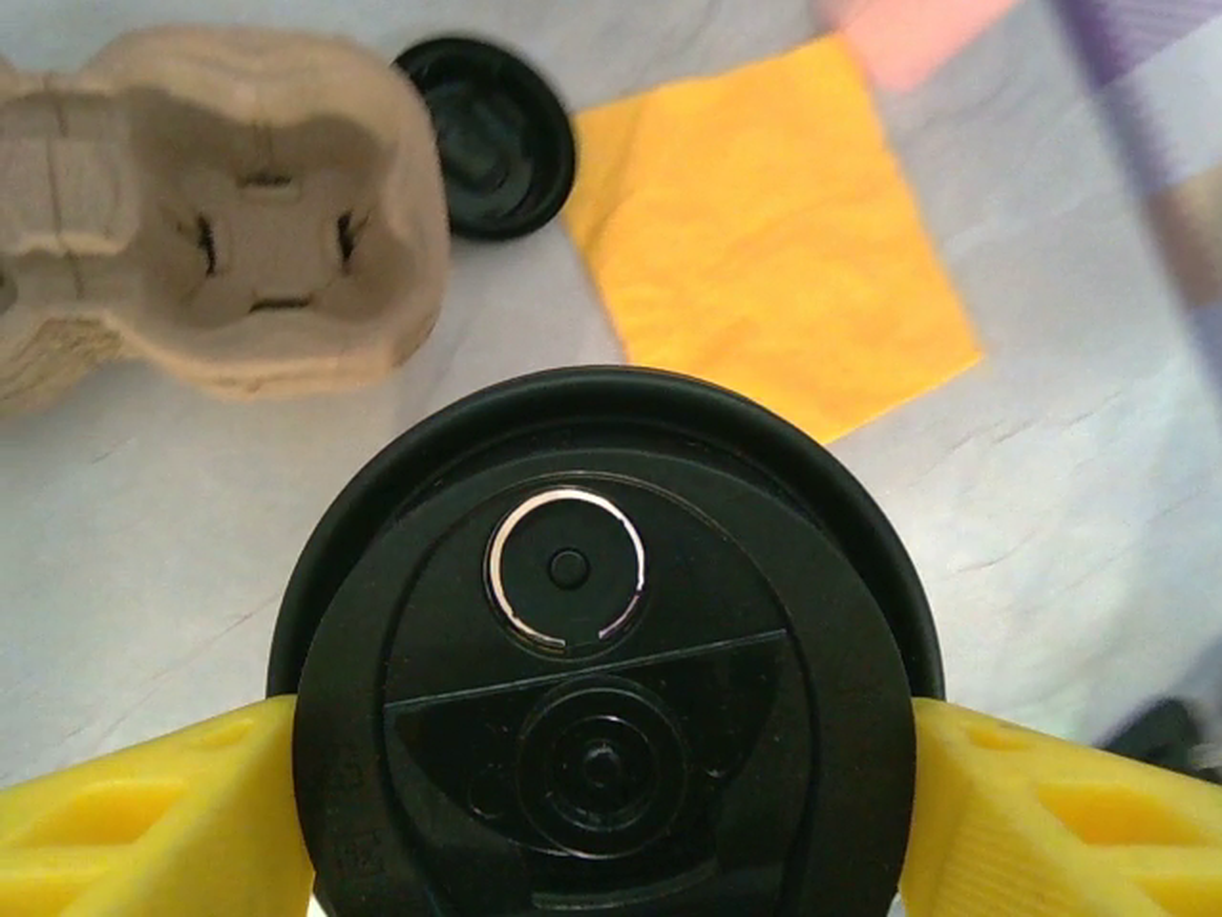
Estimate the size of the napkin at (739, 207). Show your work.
True size ≈ 19.9 cm
Opposite edges: (686, 81), (837, 438)
Size in the image = √((837 − 686)² + (438 − 81)²) = 388 px
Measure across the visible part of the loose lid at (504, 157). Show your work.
True size ≈ 8.8 cm
Opposite edges: (463, 37), (531, 232)
Size in the image = √((531 − 463)² + (232 − 37)²) = 207 px
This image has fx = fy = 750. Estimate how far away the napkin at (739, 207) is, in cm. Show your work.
Depth = focal length × true size / size in the image = 750 × 19.9 / 388 = 38.5 cm
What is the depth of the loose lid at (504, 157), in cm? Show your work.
Depth = focal length × true size / size in the image = 750 × 8.8 / 207 = 31.9 cm
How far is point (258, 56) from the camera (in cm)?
22.9
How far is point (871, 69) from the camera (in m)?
0.416
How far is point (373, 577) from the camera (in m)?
0.083
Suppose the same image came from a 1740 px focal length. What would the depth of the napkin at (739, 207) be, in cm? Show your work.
Depth = focal length × true size / size in the image = 1740 × 19.9 / 388 = 89.2 cm
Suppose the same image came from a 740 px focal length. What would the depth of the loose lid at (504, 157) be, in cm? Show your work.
Depth = focal length × true size / size in the image = 740 × 8.8 / 207 = 31.5 cm
